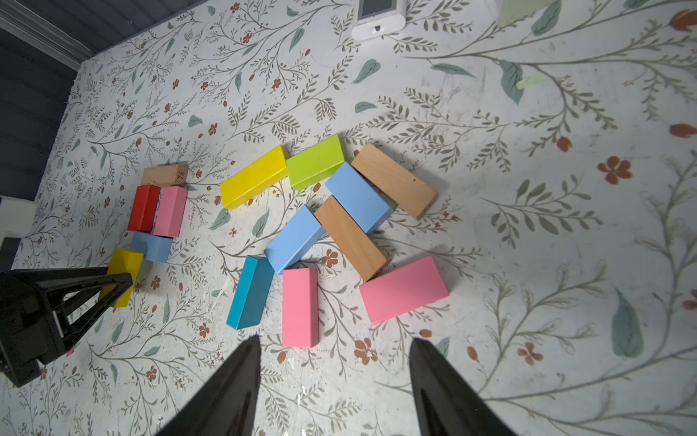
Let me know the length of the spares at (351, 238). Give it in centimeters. 7.6
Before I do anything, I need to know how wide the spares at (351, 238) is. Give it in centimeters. 2.4
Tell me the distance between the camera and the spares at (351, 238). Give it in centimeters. 20.9
